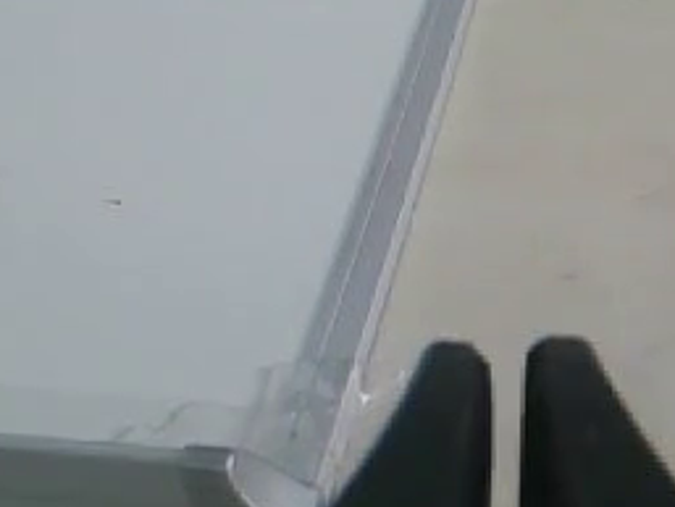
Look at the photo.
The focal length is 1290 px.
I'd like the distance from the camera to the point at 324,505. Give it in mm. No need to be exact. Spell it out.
three hundred twenty-two millimetres
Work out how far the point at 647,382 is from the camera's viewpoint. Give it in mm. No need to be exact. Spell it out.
three hundred thirty-three millimetres
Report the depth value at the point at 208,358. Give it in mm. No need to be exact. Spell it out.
three hundred sixty-four millimetres
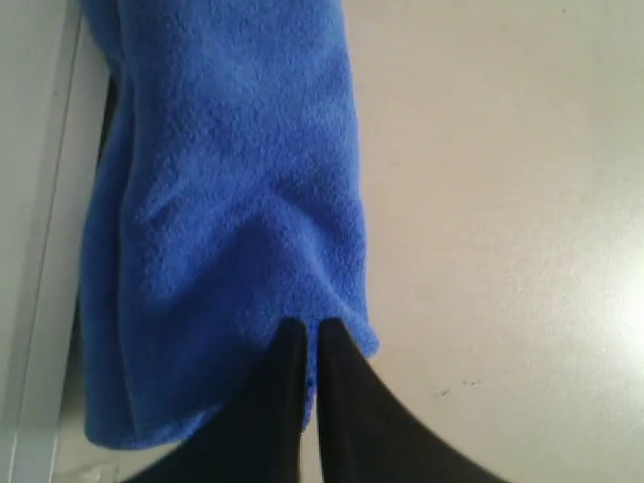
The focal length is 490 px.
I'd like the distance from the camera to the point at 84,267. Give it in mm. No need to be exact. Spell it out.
one hundred thirty-four millimetres
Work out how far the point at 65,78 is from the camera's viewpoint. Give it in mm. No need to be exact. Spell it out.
one hundred forty-three millimetres
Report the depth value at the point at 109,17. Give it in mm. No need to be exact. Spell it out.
one hundred twenty-seven millimetres
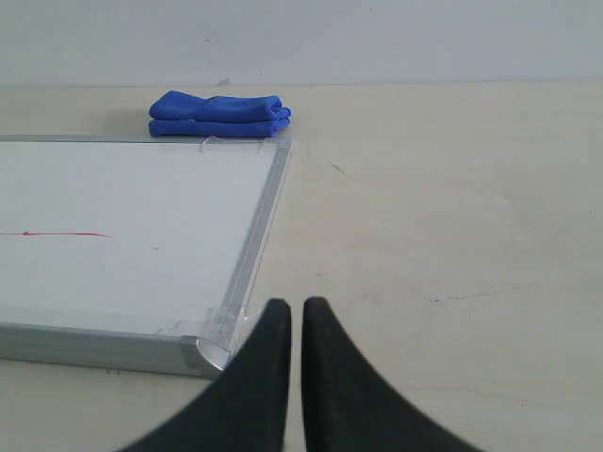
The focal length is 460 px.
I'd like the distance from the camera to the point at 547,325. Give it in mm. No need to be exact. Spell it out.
three hundred fourteen millimetres
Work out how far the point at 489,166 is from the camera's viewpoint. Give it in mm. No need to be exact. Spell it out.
four hundred seventy millimetres
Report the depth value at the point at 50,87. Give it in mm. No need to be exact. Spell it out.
seven hundred thirty-nine millimetres
